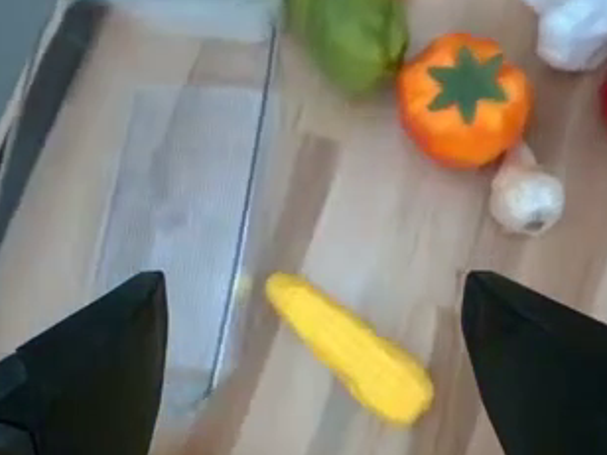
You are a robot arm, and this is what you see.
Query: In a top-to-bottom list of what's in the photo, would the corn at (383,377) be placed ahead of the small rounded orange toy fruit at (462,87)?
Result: No.
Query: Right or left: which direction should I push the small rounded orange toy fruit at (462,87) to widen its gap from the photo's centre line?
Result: Right.
